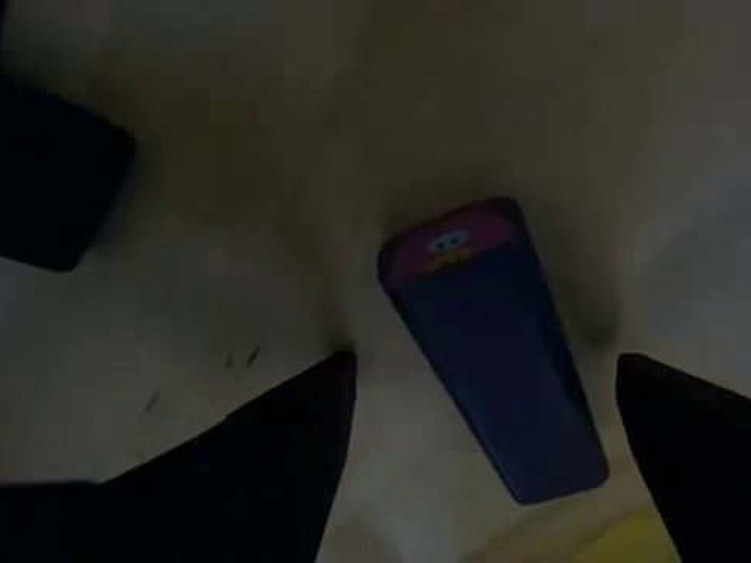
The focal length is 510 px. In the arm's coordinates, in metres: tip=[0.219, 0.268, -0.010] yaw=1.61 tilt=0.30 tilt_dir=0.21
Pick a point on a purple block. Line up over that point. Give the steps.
Purple block: at (490, 344)
Where the gripper would land: (487, 370)
Gap right in the picture: about -0.002 m
Gap up in the picture: about 0.019 m
Picture right, in the arm's axes = (cos(yaw), sin(yaw)) = (cos(1.61), sin(1.61)) = (-0.039, 0.999)
Picture up, in the arm's axes = (-sin(yaw), cos(yaw)) = (-0.999, -0.039)
Move = gap right * picture right + gap up * picture up = -0.002 * (-0.039, 0.999) + 0.019 * (-0.999, -0.039) = (-0.019, -0.003) m
New position = tip + move = (0.219, 0.268) + (-0.019, -0.003) = (0.200, 0.265) m
Length of the move = sqrt((-0.019)^2 + (-0.003)^2) = 0.019 m
Lined up already (within 0.02 m)? 0.019 < 0.02, so yes
